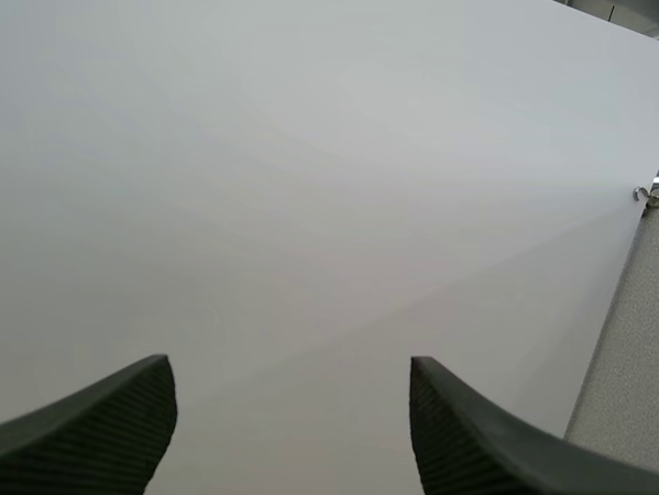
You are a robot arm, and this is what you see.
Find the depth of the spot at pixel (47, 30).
The spot at pixel (47, 30) lies at roughly 373 mm from the camera.
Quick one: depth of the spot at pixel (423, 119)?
From the viewpoint of this photo, the spot at pixel (423, 119) is 427 mm away.
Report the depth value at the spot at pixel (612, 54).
The spot at pixel (612, 54) appears at a camera distance of 442 mm.
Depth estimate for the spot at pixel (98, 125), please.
The range from the camera to the spot at pixel (98, 125) is 390 mm.
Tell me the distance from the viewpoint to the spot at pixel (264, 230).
The scene depth at the spot at pixel (264, 230) is 425 mm.
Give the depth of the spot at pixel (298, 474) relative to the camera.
The spot at pixel (298, 474) appears at a camera distance of 472 mm.
